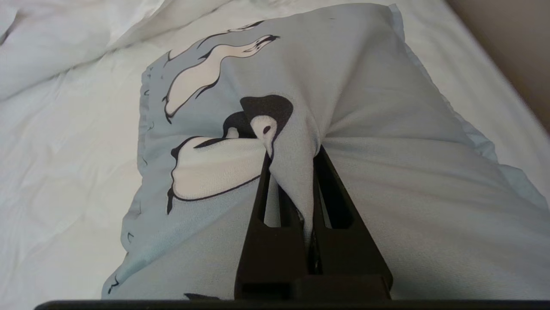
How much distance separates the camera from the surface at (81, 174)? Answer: It's 662 mm away.
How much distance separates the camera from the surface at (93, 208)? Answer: It's 599 mm away.
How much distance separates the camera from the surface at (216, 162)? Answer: It's 155 mm away.
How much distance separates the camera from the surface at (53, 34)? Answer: It's 847 mm away.
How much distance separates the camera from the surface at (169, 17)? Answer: It's 724 mm away.
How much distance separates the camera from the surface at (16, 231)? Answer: It's 625 mm away.
